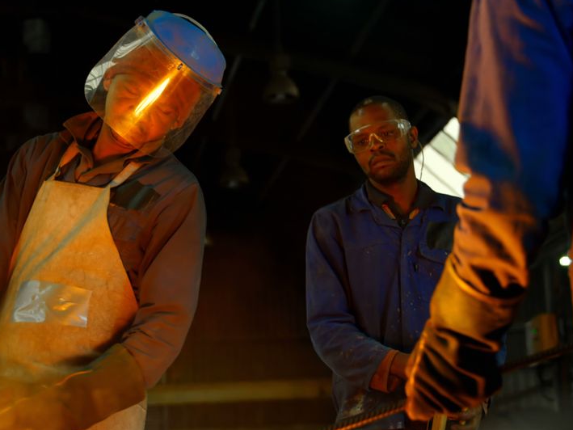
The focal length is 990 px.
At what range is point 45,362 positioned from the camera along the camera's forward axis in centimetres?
319

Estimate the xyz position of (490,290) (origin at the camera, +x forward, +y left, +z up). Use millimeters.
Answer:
(2176, -447, -165)

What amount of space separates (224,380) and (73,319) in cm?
1940

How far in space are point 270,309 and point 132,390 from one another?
20.2 m

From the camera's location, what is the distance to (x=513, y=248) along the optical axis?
2.11 meters

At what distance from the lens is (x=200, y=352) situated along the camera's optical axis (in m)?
22.4

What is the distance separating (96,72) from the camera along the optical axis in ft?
11.8

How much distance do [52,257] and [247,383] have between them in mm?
15433

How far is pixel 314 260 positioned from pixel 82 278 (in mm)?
1051

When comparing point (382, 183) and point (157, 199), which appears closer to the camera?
point (157, 199)

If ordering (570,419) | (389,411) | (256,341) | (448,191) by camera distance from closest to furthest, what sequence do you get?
(570,419)
(389,411)
(448,191)
(256,341)

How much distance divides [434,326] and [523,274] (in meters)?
0.29

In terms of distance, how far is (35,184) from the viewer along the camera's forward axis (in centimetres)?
347

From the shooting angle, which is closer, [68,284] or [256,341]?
[68,284]

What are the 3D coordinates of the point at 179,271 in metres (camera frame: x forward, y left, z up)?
(3.26, 0.35, -0.19)

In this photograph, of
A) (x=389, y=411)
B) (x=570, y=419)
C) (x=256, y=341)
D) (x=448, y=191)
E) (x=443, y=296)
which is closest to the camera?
(x=570, y=419)

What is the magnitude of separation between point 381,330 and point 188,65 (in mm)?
1217

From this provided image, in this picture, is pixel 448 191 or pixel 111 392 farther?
pixel 448 191

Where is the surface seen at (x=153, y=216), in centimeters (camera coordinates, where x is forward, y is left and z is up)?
(334, 45, 0)

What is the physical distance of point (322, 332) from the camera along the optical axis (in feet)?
12.4

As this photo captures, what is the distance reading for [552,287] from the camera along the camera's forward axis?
1665 cm

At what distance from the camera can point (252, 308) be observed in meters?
23.3

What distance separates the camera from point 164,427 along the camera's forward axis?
20.3 metres
